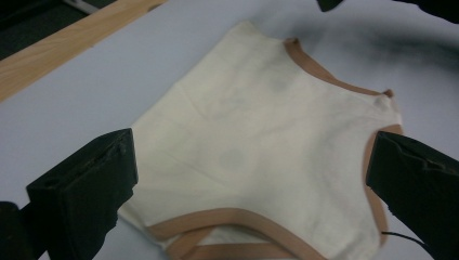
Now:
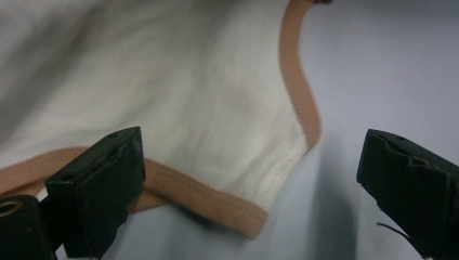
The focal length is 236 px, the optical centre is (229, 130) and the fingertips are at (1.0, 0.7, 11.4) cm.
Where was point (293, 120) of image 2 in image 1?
[373, 225]
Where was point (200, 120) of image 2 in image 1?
[315, 210]
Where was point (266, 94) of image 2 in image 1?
[356, 203]
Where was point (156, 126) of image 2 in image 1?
[286, 205]
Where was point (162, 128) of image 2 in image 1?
[290, 209]
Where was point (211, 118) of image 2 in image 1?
[322, 210]
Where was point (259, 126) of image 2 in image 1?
[352, 223]
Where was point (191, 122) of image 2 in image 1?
[309, 209]
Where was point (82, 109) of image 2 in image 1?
[236, 181]
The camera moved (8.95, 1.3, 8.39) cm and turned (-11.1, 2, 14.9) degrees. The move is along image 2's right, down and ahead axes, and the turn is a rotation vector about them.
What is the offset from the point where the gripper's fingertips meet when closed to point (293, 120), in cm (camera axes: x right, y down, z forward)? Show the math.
Match in image 1: (373, 225)
Lens distortion: small
Without the rotation = (373, 225) rotated by (11.1, -2, -14.9) degrees = (369, 138)
Shift in x = 369 − 293 = 76 px
Pixels from centre = 369 − 229 = 140 px
Depth = (focal length × move right − pixels from centre × move ahead) / shift = (236 × 8.95 − 140 × 8.39) / 76 = (2112.2 − 1174.6) / 76 = 937.6 / 76 = 12.3 cm
Right of the camera = (x − centre x) × depth / focal length = (293 − 229) × 12.3 / 236 = 3.3 cm
Down from the camera = (y − centre y) × depth / focal length = (120 − 130) × 12.3 / 236 = -0.5 cm
Offset = (right, down, depth) − fingertips = (3.3, -0.5, 12.3) − (1.0, 0.7, 11.4) = (2.3, -1.2, 0.9) cm
Is that point where the fingertips would close? maybe
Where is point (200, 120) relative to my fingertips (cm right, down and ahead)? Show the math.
Match in image 1: (315, 210)
Lens distortion: small
Without the rotation = (315, 210) rotated by (11.1, -2, -14.9) degrees = (314, 139)
Shift in x = 314 − 200 = 114 px
Pixels from centre = 314 − 229 = 85 px
Depth = (focal length × move right − pixels from centre × move ahead) / shift = (236 × 8.95 − 85 × 8.39) / 114 = (2112.2 − 713.15) / 114 = 1399.05 / 114 = 12.3 cm
Right of the camera = (x − centre x) × depth / focal length = (200 − 229) × 12.3 / 236 = -1.5 cm
Down from the camera = (y − centre y) × depth / focal length = (120 − 130) × 12.3 / 236 = -0.5 cm
Offset = (right, down, depth) − fingertips = (-1.5, -0.5, 12.3) − (1.0, 0.7, 11.4) = (-2.5, -1.2, 0.9) cm
Is that point where the fingertips would close? maybe
